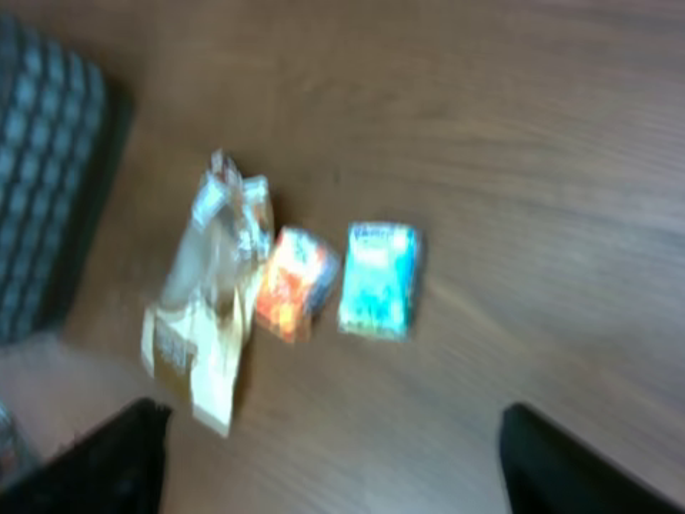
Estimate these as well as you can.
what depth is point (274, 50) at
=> 0.445m
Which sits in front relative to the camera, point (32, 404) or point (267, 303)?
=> Point (267, 303)
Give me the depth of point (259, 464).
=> 0.406m
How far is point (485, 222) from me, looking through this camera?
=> 0.328m
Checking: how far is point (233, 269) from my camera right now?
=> 0.400m
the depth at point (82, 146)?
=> 0.508m
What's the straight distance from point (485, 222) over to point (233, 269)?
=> 0.211m
